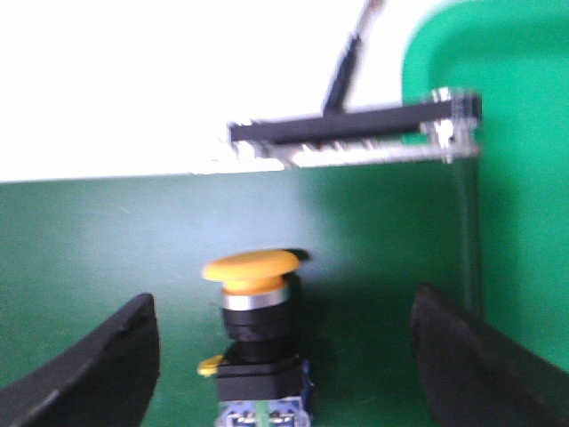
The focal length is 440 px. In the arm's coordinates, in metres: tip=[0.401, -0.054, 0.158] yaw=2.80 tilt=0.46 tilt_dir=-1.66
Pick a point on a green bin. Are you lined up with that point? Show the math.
Green bin: pixel (516, 107)
Where the gripper would land: (312, 290)
Error right in the picture: about 0.108 m
Error up in the picture: about 0.090 m
Picture right, in the arm's axes = (cos(yaw), sin(yaw)) = (cos(2.80), sin(2.80)) = (-0.942, 0.335)
Picture up, in the arm's axes = (-sin(yaw), cos(yaw)) = (-0.335, -0.942)
Move = error right * picture right + error up * picture up = 0.108 * (-0.942, 0.335) + 0.090 * (-0.335, -0.942) = (-0.132, -0.049) m
Target = tip + move = (0.401, -0.054) + (-0.132, -0.049) = (0.269, -0.103) m
Length of the move = sqrt((-0.132)^2 + (-0.049)^2) = 0.141 m
Lined up (within 0.02 m)? 0.141 >= 0.02, so no
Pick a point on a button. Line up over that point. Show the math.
Button: pixel (258, 342)
Where the gripper would land: (312, 290)
Error right in the picture: about -0.020 m
Error up in the picture: about -0.018 m
Picture right, in the arm's axes = (cos(yaw), sin(yaw)) = (cos(2.80), sin(2.80)) = (-0.942, 0.335)
Picture up, in the arm's axes = (-sin(yaw), cos(yaw)) = (-0.335, -0.942)
Move = error right * picture right + error up * picture up = -0.020 * (-0.942, 0.335) + (-0.018) * (-0.335, -0.942) = (0.025, 0.010) m
Target = tip + move = (0.401, -0.054) + (0.025, 0.010) = (0.426, -0.044) m
Length of the move = sqrt(0.025^2 + 0.010^2) = 0.027 m
Lined up already (within 0.02 m)? 0.027 >= 0.02, so no
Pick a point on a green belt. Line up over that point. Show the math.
Green belt: pixel (107, 240)
Where the gripper would land: (312, 290)
Error right in the picture: about -0.092 m
Error up in the picture: about 0.023 m
Picture right, in the arm's axes = (cos(yaw), sin(yaw)) = (cos(2.80), sin(2.80)) = (-0.942, 0.335)
Picture up, in the arm's axes = (-sin(yaw), cos(yaw)) = (-0.335, -0.942)
Move = error right * picture right + error up * picture up = -0.092 * (-0.942, 0.335) + 0.023 * (-0.335, -0.942) = (0.079, -0.052) m
Target = tip + move = (0.401, -0.054) + (0.079, -0.052) = (0.480, -0.106) m
Length of the move = sqrt(0.079^2 + (-0.052)^2) = 0.095 m
Lined up already (within 0.02 m)? 0.095 >= 0.02, so no
